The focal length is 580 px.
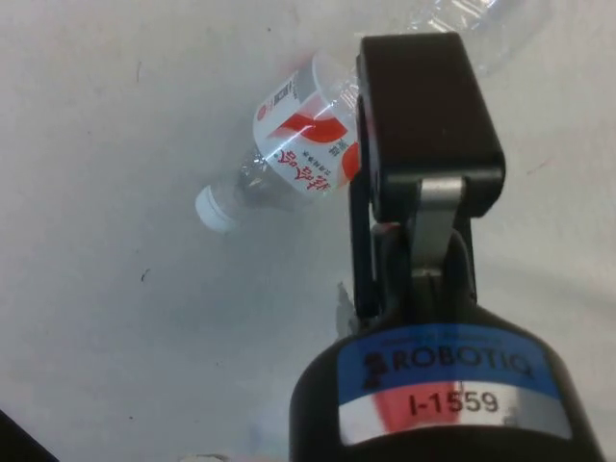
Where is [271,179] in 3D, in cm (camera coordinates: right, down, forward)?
(-2.1, -3.4, 32.6)

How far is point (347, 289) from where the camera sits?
0.471 meters

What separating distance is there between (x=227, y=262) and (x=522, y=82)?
0.241 m

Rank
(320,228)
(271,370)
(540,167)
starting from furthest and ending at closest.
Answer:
(271,370)
(320,228)
(540,167)

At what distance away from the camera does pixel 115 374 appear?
545 mm

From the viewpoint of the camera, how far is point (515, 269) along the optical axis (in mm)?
457

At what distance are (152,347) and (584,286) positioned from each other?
36.5 cm

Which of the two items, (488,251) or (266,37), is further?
(488,251)

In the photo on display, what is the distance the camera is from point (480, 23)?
270mm

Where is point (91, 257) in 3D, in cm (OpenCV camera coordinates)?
(-16.5, 1.2, 44.5)

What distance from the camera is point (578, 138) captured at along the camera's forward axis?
14.97 inches

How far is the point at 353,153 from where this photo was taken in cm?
31.1

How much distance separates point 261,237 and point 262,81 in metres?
0.124

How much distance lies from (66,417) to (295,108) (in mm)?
445

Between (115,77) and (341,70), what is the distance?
0.133 metres

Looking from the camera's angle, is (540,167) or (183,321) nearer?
(540,167)

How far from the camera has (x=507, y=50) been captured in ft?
0.924

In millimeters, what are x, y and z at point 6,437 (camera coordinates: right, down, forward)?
(-315, 203, 611)

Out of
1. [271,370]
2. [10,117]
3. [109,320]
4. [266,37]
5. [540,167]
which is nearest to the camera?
[266,37]

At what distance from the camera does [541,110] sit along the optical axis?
367mm

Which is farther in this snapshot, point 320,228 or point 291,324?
point 291,324

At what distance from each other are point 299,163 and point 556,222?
21.8cm

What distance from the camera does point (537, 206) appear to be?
0.417m
